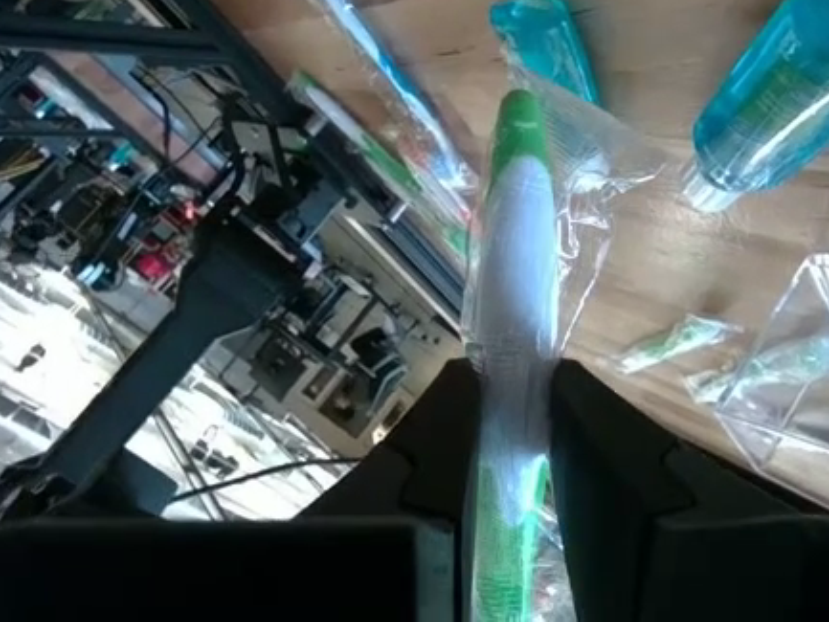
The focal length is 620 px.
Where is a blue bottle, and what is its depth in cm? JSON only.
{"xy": [826, 64], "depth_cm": 15.4}
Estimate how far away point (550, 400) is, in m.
0.093
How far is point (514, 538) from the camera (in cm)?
9.0
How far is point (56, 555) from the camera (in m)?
0.035
